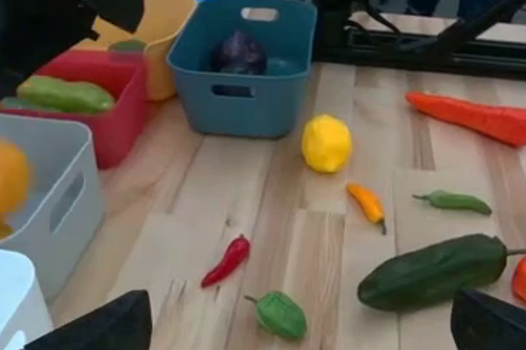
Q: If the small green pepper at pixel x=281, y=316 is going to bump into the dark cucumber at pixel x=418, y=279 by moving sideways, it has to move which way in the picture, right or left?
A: right
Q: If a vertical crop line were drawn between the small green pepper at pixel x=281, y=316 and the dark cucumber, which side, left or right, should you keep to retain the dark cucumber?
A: right
